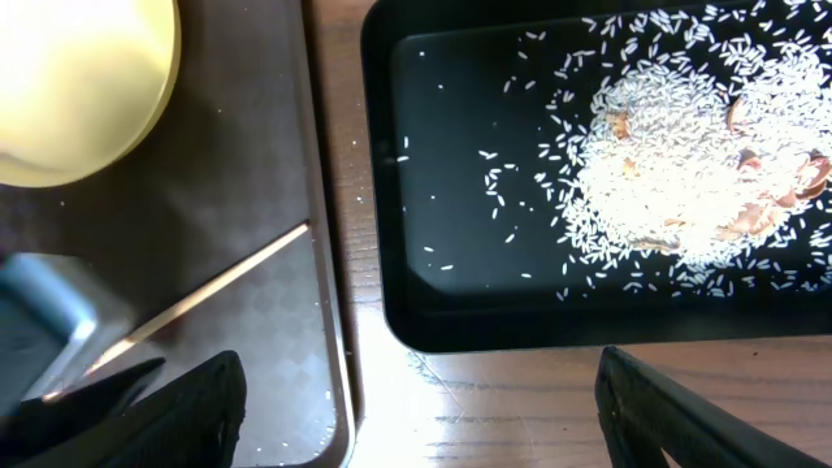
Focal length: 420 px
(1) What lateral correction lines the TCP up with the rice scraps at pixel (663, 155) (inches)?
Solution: Maybe 5.6 in right.
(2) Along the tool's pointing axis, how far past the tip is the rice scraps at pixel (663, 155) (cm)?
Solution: That'd be 16.6 cm.
